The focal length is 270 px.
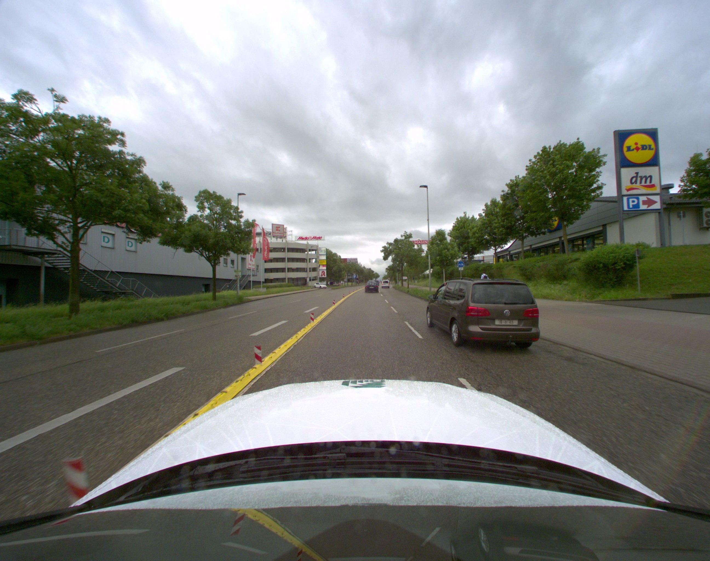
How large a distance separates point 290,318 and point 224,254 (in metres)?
11.9

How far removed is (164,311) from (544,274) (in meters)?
25.9

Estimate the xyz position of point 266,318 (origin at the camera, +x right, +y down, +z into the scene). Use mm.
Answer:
(-4117, 1741, 11680)

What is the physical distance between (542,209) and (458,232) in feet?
72.9

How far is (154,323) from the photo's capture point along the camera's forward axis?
1173 centimetres

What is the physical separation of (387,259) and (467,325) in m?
43.5

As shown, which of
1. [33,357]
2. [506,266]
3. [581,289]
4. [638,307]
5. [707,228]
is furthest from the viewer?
[506,266]

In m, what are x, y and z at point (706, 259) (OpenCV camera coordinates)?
(20.22, -1.12, 15.51)

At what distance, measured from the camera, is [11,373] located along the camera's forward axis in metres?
5.03

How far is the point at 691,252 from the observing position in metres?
16.4

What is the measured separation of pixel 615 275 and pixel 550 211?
11930 mm

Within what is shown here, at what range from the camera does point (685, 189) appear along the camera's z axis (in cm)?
1905

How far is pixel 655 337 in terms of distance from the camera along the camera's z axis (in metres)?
6.32

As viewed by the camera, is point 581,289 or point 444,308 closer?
point 444,308

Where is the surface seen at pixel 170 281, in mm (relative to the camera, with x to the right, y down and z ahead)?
(-24930, 375, 34942)

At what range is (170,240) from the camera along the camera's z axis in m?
19.1

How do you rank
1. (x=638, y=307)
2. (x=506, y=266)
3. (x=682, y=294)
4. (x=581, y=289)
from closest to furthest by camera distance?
(x=638, y=307) < (x=682, y=294) < (x=581, y=289) < (x=506, y=266)

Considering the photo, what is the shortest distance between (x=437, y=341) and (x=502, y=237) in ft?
116

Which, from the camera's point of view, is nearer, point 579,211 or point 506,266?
point 579,211

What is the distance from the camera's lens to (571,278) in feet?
63.7

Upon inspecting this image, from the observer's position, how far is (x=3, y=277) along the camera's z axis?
19.1 meters

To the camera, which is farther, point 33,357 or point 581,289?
point 581,289

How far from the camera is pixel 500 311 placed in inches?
176
